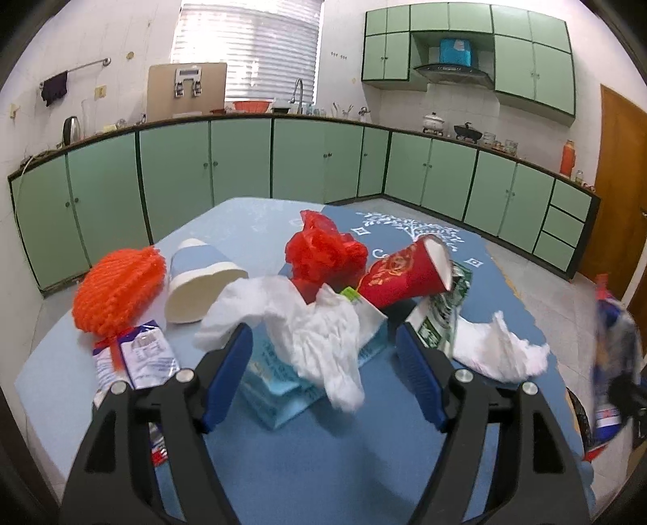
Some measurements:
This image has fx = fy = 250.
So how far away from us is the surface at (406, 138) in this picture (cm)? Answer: Around 216.2 centimeters.
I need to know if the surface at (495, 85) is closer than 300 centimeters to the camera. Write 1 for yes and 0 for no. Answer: 1
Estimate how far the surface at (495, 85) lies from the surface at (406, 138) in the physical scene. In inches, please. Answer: ~43.9 inches
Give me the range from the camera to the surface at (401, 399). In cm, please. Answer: Approximately 15.3 centimeters.
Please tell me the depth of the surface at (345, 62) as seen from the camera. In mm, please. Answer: The depth is 2084 millimeters.
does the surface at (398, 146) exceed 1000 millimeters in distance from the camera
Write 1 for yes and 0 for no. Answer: 1
